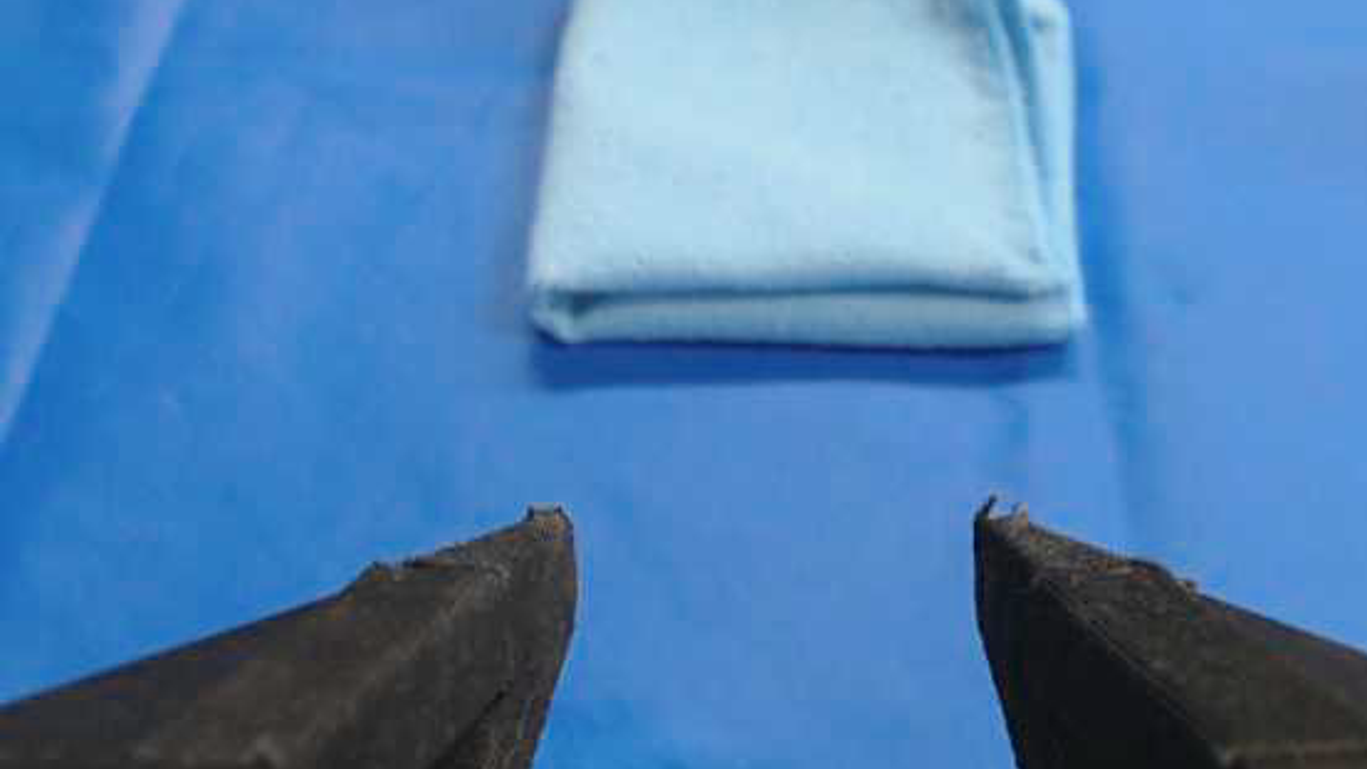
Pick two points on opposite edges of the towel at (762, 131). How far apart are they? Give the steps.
Real size ≈ 14.9 cm
Edge pixels: (547, 131), (1071, 131)
Size in the image = 1071 - 547 = 524 px
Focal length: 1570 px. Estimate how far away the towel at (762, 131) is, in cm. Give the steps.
Distance from the camera = focal length × real size / size in the image = 1570 × 14.9 / 524 = 44.6 cm
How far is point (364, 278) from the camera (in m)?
0.424
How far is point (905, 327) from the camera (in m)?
0.403
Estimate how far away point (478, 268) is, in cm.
42.7
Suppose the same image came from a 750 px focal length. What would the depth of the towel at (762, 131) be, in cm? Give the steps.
Distance from the camera = focal length × real size / size in the image = 750 × 14.9 / 524 = 21.3 cm
